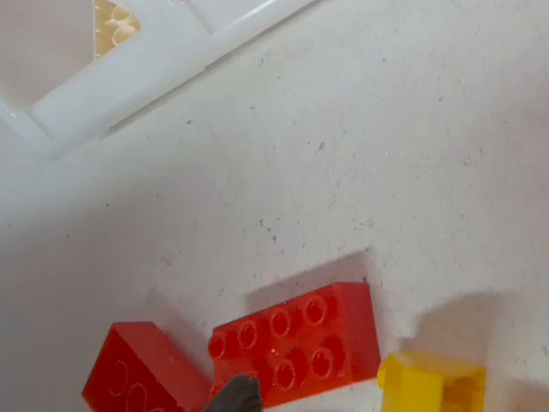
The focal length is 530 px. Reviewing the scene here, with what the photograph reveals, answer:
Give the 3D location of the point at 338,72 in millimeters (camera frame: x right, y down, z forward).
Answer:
(28, -56, 235)

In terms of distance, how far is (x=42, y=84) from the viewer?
333mm

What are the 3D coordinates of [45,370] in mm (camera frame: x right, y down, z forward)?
(-114, 77, 350)

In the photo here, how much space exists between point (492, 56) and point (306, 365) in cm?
12.5

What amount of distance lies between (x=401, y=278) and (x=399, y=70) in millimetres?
79

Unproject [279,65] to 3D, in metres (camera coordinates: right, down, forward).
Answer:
(0.003, -0.065, 0.262)

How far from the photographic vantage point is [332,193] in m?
0.228

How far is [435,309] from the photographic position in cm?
18.7

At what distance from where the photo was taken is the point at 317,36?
248 mm

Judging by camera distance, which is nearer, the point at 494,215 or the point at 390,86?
the point at 494,215

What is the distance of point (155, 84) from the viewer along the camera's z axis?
10.90 inches

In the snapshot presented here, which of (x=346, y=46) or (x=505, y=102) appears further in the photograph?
(x=346, y=46)

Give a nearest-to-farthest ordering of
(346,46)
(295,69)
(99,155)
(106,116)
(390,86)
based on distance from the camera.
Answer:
(390,86) < (346,46) < (295,69) < (106,116) < (99,155)

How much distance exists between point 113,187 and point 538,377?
10.01 inches

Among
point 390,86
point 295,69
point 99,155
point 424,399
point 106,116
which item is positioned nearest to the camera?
point 424,399

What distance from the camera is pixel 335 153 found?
0.230 m

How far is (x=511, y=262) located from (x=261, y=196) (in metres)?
0.123

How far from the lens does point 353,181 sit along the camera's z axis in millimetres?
221

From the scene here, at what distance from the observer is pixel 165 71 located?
26.8 cm

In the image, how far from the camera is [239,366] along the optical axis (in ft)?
0.728

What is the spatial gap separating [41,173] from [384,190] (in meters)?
0.267

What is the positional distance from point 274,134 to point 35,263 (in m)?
0.192

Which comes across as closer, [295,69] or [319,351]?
[319,351]
